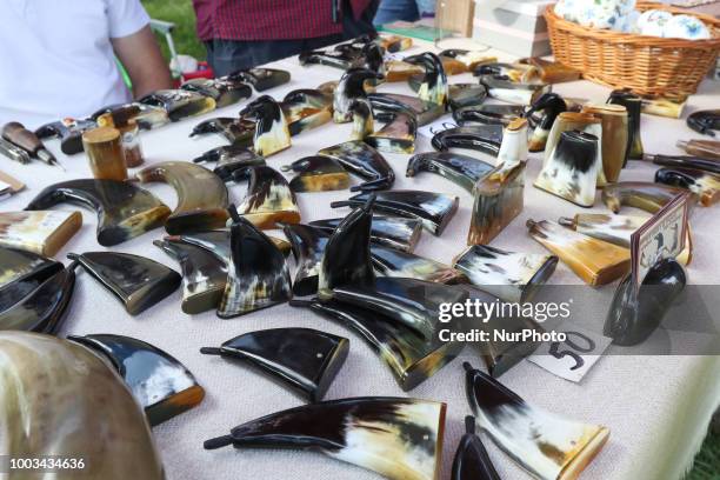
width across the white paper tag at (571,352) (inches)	2.4
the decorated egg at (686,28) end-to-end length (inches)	2.3
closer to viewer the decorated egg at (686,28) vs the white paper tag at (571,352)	white paper tag
